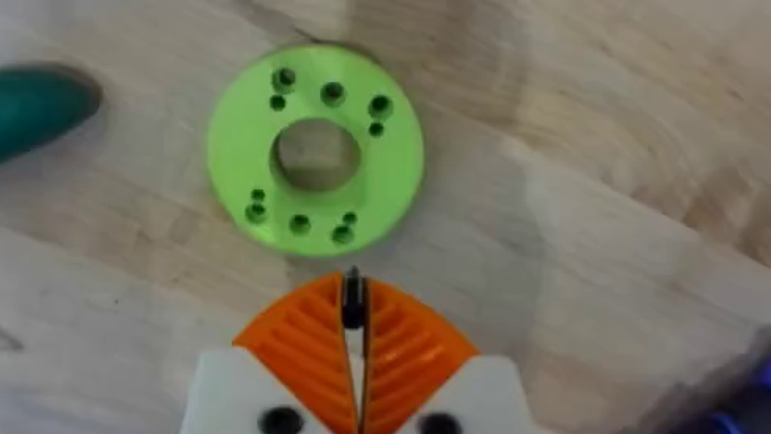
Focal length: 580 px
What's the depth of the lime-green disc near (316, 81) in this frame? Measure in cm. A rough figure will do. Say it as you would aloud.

Twenty-two centimetres.

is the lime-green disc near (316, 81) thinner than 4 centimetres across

No.

